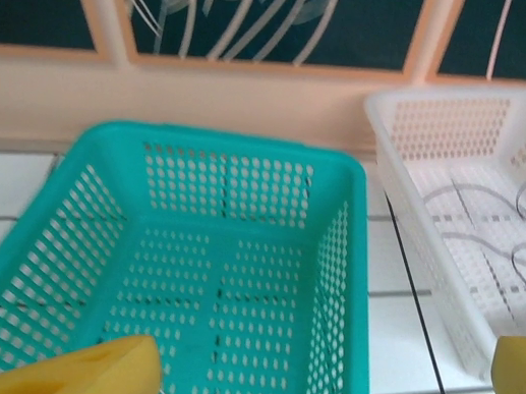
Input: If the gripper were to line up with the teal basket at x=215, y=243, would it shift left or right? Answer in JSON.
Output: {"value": "left"}
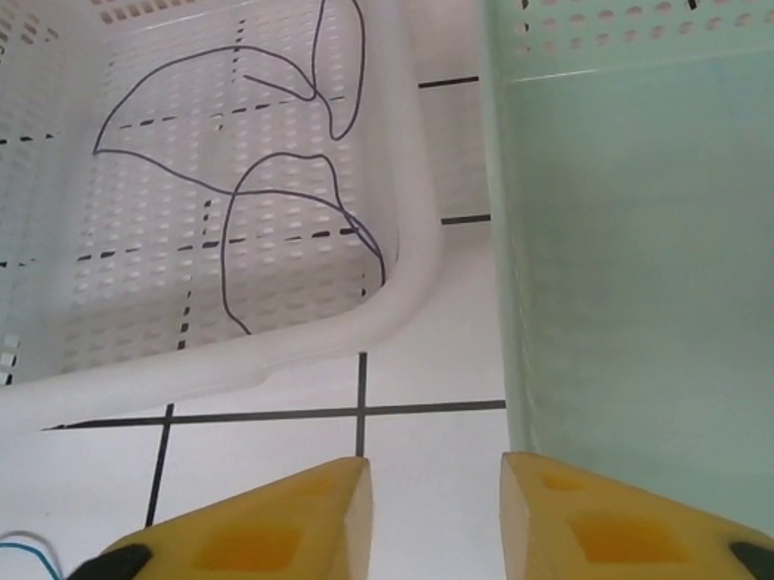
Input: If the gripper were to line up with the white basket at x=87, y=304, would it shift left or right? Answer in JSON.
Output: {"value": "left"}
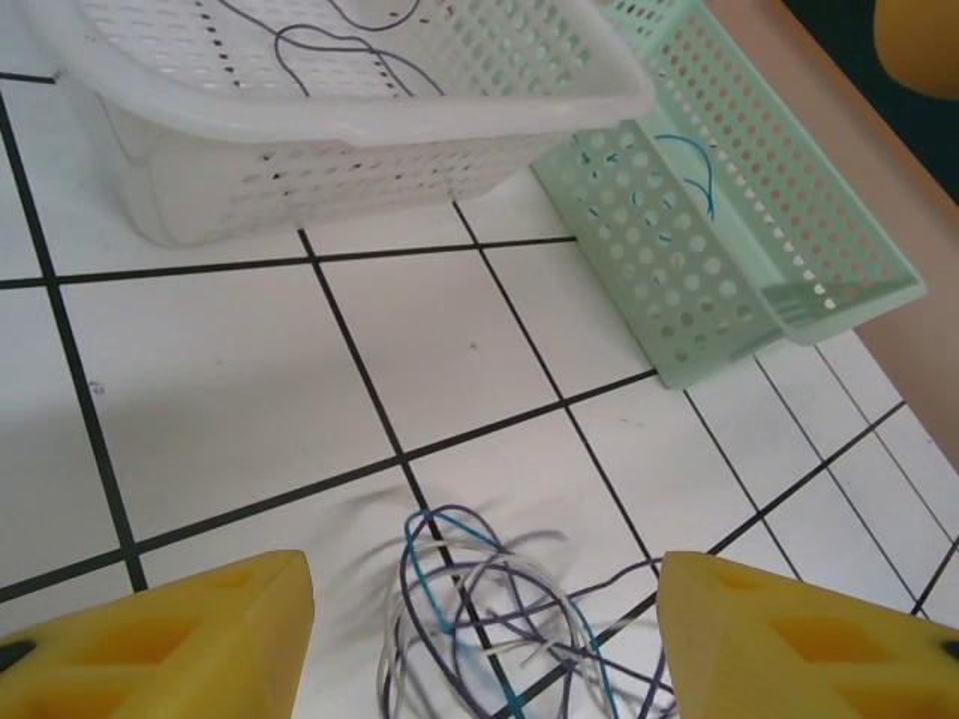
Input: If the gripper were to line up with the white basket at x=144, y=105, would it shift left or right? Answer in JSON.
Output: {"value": "left"}
